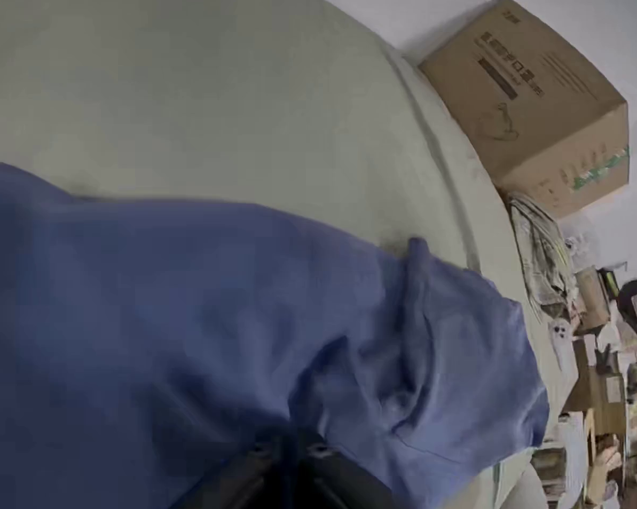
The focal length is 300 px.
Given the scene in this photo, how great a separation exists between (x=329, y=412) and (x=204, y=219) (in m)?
0.105

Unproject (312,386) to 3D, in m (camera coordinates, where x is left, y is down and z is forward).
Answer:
(0.002, 0.060, 0.131)

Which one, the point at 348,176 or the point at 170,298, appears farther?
the point at 348,176

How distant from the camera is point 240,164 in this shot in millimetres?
168

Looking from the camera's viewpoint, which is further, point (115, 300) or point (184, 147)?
point (184, 147)

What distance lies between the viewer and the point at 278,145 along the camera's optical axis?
19.9 cm

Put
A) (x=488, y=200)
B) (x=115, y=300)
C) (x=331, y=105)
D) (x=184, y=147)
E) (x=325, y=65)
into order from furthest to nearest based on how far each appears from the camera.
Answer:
(x=488, y=200) → (x=325, y=65) → (x=331, y=105) → (x=184, y=147) → (x=115, y=300)

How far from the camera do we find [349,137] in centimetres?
27.1

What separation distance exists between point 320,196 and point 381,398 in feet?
0.422

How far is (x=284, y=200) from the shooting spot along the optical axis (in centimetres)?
17.5

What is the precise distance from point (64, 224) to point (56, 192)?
0.067 ft

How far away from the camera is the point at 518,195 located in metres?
0.732

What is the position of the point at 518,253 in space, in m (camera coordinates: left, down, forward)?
(-0.444, -0.020, 0.588)

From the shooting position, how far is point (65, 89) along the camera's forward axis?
118 mm

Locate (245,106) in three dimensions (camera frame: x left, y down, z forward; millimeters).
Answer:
(49, -108, 199)

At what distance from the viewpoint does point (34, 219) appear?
0.083 m

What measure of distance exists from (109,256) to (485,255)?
422mm

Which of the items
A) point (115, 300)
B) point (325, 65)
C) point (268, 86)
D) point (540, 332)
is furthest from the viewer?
point (540, 332)

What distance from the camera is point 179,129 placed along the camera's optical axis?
0.501 feet

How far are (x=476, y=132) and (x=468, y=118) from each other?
6.0cm

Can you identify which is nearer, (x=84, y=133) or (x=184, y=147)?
(x=84, y=133)

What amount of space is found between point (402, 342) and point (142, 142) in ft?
0.578

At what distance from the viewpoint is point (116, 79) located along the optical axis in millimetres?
142
